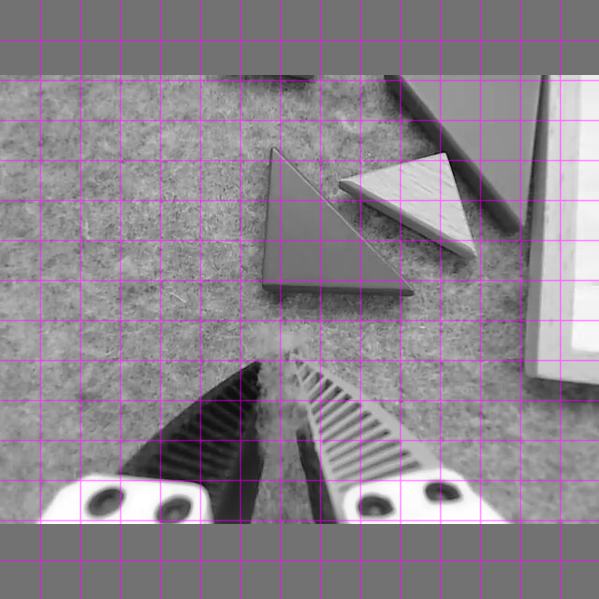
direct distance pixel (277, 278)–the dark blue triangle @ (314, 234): 0.017 m
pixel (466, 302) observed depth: 0.131 m
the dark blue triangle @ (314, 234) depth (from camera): 0.126 m
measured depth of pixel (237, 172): 0.138 m
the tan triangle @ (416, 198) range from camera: 0.127 m
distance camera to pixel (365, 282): 0.123 m
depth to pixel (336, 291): 0.125 m
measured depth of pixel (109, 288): 0.136 m
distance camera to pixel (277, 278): 0.125 m
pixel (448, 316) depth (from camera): 0.130 m
